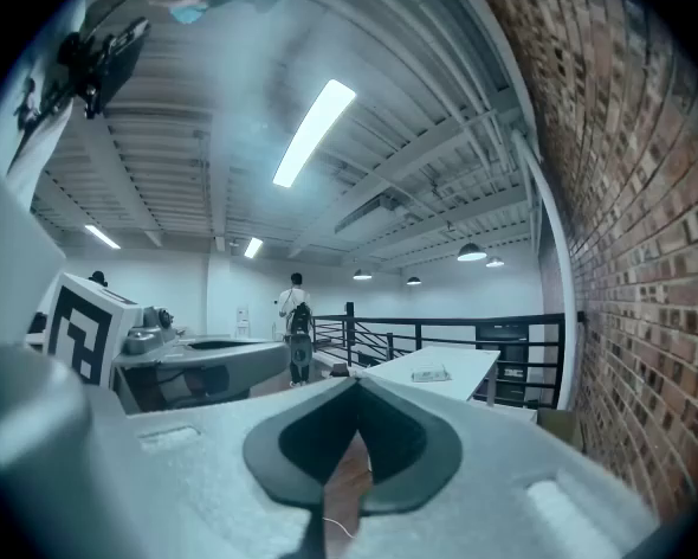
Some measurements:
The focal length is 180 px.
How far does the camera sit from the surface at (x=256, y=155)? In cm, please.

190 centimetres

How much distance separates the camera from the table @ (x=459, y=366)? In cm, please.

88 centimetres

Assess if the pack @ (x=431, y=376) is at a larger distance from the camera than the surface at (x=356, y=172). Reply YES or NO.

NO

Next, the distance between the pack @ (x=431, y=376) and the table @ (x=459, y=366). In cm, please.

28 centimetres

